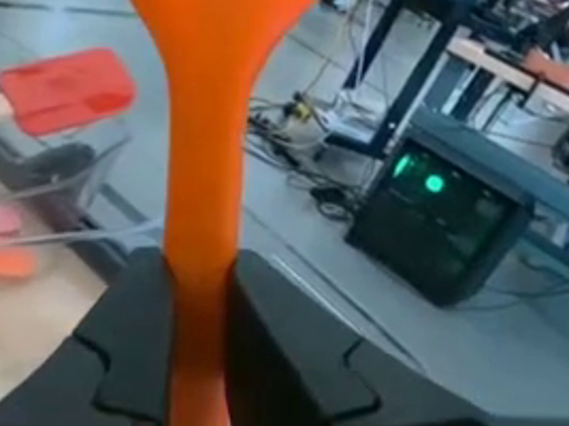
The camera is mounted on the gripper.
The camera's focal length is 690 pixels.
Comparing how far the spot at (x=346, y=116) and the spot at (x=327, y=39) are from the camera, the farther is the spot at (x=327, y=39).
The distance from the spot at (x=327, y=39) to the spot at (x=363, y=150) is 1.15 m.
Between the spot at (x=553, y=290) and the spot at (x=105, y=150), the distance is 3.22 m.
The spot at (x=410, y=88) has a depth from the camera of 3.43 m.
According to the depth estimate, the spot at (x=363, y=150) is 3.61 m from the camera.
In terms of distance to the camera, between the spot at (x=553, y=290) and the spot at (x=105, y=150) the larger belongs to the spot at (x=553, y=290).
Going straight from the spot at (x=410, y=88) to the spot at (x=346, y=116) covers 0.40 m.
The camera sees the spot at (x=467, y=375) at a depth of 2.47 m.
